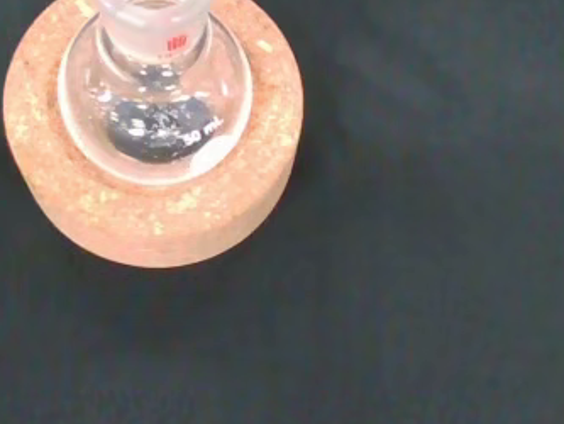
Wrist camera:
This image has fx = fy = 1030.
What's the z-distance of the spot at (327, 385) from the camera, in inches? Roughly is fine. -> 11 inches
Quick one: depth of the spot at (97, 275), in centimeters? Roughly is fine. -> 29 centimeters
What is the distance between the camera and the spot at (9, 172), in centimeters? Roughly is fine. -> 29 centimeters
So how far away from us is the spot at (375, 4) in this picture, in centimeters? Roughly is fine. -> 32 centimeters
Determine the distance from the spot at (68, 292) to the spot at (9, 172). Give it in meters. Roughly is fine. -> 0.04 meters
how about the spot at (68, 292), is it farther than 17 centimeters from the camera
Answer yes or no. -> Yes
